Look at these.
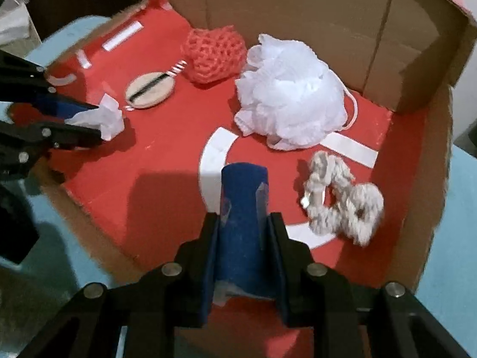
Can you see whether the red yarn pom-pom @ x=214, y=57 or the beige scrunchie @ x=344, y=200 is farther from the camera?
The red yarn pom-pom.
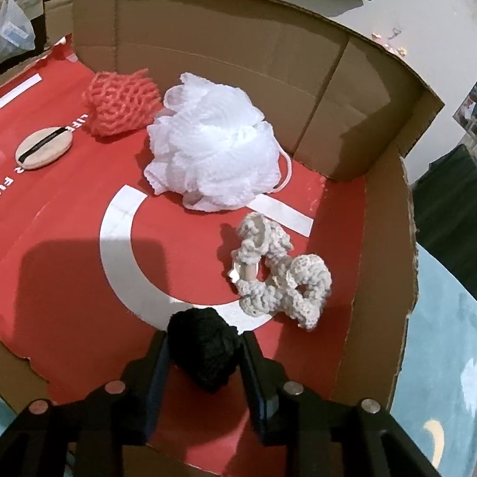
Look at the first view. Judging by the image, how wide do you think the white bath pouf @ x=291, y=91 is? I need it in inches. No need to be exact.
Roughly 3 inches.
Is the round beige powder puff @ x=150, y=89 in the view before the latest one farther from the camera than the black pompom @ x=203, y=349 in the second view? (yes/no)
Yes.
